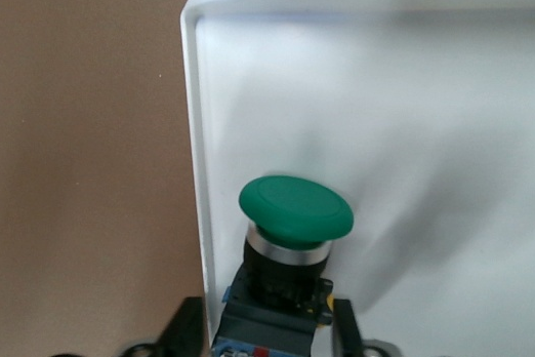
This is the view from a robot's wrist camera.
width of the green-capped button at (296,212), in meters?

approximately 0.026 m

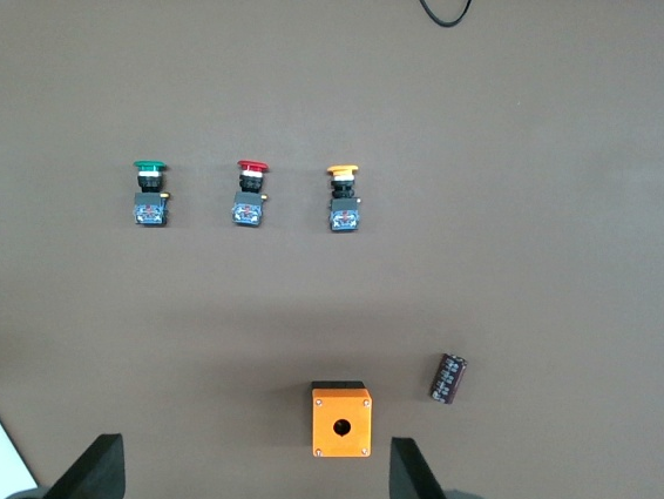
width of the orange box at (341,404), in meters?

approximately 0.072 m

